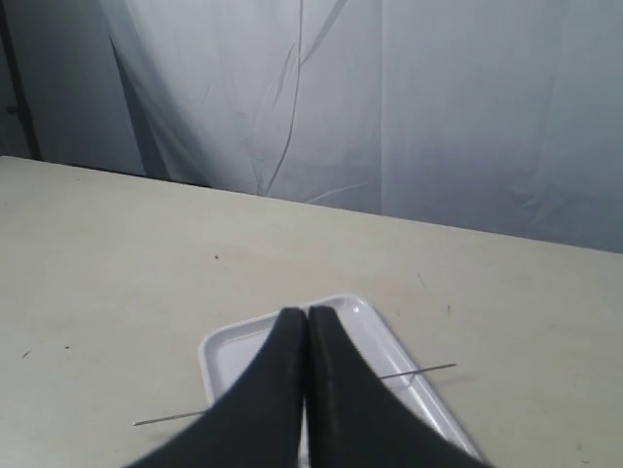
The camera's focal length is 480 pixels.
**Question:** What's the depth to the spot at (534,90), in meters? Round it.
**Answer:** 0.69 m

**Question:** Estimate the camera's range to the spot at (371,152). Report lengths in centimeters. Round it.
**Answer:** 86 cm

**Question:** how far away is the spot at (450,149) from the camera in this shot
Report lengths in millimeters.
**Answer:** 791 mm

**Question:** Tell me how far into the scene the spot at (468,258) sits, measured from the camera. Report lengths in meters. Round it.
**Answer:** 0.64 m

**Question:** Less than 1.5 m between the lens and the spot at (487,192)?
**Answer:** Yep

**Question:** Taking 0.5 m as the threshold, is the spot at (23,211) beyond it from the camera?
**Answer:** Yep

